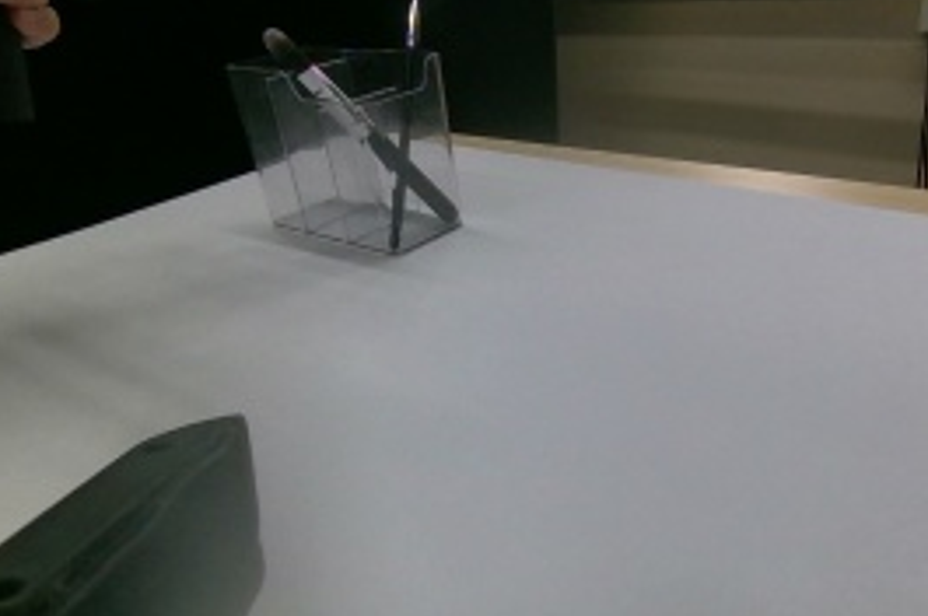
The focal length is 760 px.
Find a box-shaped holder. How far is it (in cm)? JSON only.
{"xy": [348, 124], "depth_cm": 40.7}
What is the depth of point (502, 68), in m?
1.277
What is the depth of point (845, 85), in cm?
141.4
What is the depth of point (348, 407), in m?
0.308
